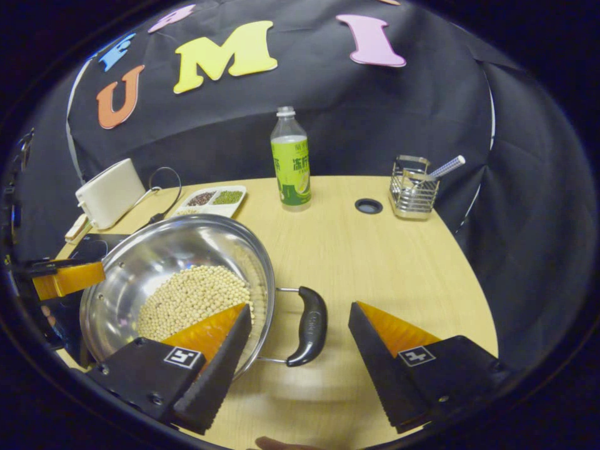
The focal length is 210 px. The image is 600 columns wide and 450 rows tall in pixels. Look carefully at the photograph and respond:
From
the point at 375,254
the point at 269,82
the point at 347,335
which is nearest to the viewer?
the point at 347,335

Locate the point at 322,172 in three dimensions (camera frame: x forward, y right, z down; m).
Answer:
(0.621, 0.073, -0.192)

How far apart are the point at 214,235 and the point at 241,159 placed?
0.436 m

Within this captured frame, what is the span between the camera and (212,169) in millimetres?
620

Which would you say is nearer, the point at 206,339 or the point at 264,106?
the point at 206,339

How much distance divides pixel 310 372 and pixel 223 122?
2.279 feet

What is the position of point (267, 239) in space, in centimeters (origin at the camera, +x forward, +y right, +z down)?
(33.5, -5.6, 2.8)

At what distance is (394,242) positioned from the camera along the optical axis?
0.304 metres

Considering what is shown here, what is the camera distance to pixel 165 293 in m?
0.225

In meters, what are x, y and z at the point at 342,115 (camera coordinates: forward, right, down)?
(0.497, 0.126, -0.361)

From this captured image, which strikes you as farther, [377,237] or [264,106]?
[264,106]

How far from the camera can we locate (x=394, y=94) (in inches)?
16.52

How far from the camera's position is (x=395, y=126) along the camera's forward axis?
0.490m

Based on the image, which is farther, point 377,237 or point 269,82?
point 269,82

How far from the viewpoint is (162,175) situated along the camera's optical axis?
60.9 cm

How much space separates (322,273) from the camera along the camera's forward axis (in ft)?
0.881

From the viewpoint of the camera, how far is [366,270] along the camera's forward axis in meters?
0.265

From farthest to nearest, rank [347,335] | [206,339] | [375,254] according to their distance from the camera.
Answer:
[375,254]
[347,335]
[206,339]

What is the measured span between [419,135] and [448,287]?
0.526 meters

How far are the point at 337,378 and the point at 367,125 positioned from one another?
647 mm

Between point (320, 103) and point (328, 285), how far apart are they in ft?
1.771

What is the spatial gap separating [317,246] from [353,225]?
3.35 inches

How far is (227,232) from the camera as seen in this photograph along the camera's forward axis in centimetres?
25.2
